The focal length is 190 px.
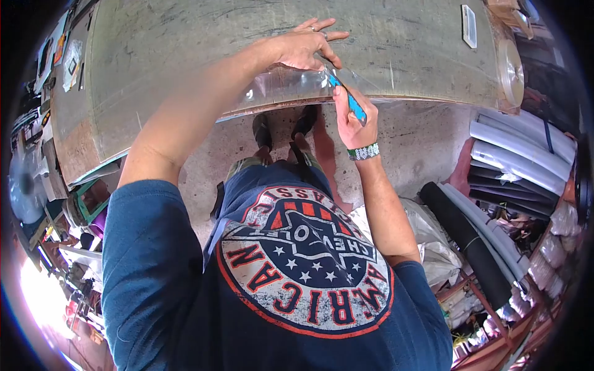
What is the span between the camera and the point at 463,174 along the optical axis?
63.88 inches

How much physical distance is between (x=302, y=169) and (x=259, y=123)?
738 millimetres

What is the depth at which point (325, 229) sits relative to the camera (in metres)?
0.26

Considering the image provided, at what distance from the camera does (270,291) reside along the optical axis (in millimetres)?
154

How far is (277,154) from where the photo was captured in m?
1.25

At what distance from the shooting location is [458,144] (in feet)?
4.90

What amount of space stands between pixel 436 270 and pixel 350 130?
4.541 feet

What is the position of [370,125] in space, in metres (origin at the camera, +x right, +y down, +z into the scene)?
(0.117, -0.097, 0.292)

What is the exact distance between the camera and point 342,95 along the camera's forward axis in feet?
0.96

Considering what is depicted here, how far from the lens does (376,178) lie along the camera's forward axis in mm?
318

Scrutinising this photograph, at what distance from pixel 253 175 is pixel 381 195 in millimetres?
318

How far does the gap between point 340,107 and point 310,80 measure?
10.3cm

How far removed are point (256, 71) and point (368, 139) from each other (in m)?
0.21

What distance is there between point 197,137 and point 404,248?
15.06 inches

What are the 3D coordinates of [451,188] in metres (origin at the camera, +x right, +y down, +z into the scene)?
(1.575, 0.057, 1.532)

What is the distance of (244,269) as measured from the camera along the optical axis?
0.17m

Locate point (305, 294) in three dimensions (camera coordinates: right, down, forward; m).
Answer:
(0.005, 0.109, 0.162)

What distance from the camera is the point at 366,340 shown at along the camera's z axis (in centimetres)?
12.6
